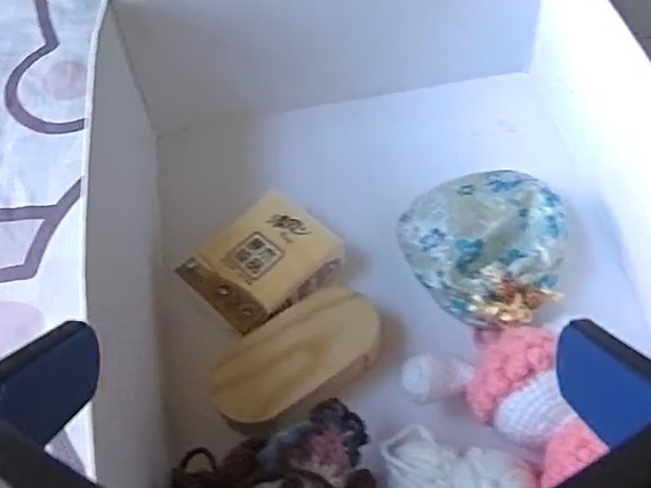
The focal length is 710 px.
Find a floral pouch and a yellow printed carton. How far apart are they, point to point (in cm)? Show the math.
Floral pouch: at (486, 239), depth ~ 35.1 cm
Yellow printed carton: at (267, 258), depth ~ 35.8 cm
Gap across the image ~ 11.2 cm
Depth gap = 35.8 - 35.1 = 0.7 cm
Total distance = sqrt(gap across the image**2 + depth gap**2) = sqrt(11.2**2 + 0.7**2) = 11.2 cm
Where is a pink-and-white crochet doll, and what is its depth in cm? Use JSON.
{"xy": [510, 392], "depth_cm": 28.7}
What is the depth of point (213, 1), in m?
0.385
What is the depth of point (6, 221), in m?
0.424
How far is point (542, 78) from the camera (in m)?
0.443
